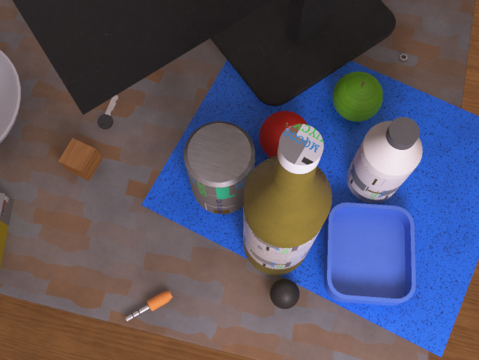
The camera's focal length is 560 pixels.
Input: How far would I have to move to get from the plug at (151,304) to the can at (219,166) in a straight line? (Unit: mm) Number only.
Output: 179
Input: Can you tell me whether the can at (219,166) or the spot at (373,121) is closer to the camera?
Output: can at (219,166)
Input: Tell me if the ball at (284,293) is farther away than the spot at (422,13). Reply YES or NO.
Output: NO
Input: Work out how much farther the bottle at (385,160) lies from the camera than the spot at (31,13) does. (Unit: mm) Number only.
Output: 130
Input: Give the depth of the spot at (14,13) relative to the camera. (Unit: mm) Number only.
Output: 765
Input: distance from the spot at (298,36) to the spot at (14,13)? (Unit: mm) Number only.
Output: 387
